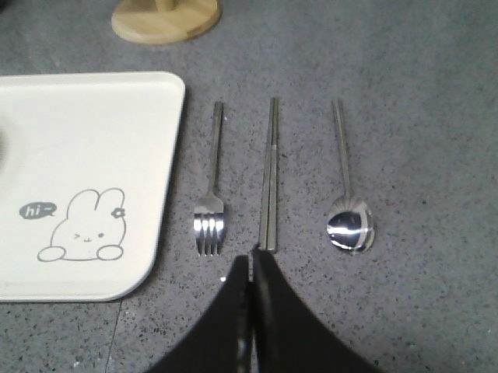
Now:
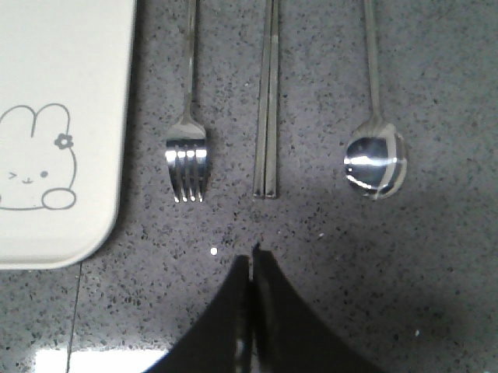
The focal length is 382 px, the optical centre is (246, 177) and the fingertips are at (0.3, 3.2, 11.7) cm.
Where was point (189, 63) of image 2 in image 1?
[213, 161]
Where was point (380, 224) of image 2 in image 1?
[357, 272]
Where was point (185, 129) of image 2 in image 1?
[208, 202]
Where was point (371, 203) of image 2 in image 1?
[350, 257]
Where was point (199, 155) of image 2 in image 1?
[218, 220]
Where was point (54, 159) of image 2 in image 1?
[109, 225]
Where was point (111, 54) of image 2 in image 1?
[158, 157]
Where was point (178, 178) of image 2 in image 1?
[201, 237]
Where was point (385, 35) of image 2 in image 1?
[353, 145]
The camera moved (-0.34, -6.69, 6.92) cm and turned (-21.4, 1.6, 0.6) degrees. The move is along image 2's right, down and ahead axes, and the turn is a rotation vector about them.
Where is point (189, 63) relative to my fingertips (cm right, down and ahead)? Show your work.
Match in image 1: (213, 161)
Lens distortion: small
Corrected for the turn = (213, 161) rotated by (21.4, -1.6, -0.6) degrees = (198, 9)
Parallax in y = 9 - 63 = -54 px
Pixels from centre = 9 - 177 = -168 px
Depth = (focal length × move down - pixels from centre × move ahead) / parallax = (382 × (-6.69) - (-168) × 6.92) / (-54) = (-2555.58 - (-1162.56)) / (-54) = -1393.02 / (-54) = 25.8 cm
Right of the camera = (x - centre x) × depth / focal length = (189 - 246) × 25.8 / 382 = -3.8 cm
Down from the camera = (y - centre y) × depth / focal length = (63 - 177) × 25.8 / 382 = -7.7 cm
From the fingertips = (right, down, depth) - fingertips = (-3.8, -7.7, 25.8) - (0.3, 3.2, 11.7) = (-4.1, -10.9, 14.1) cm
Between the fingers? no
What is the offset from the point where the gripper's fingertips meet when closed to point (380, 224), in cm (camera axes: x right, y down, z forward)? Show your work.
Match in image 1: (357, 272)
Lens distortion: small
Corrected for the turn = (357, 272) rotated by (21.4, -1.6, -0.6) degrees = (343, 126)
Parallax in y = 126 - 224 = -98 px
Pixels from centre = 126 - 177 = -51 px
Depth = (focal length × move down - pixels from centre × move ahead) / parallax = (382 × (-6.69) - (-51) × 6.92) / (-98) = (-2555.58 - (-352.92)) / (-98) = -2202.66 / (-98) = 22.5 cm
Right of the camera ≈ 7.8 cm
Down from the camera ≈ 2.7 cm
From the fingertips = (right, down, depth) - fingertips = (7.8, 2.7, 22.5) - (0.3, 3.2, 11.7) = (7.5, -0.5, 10.8) cm
Between the fingers? no
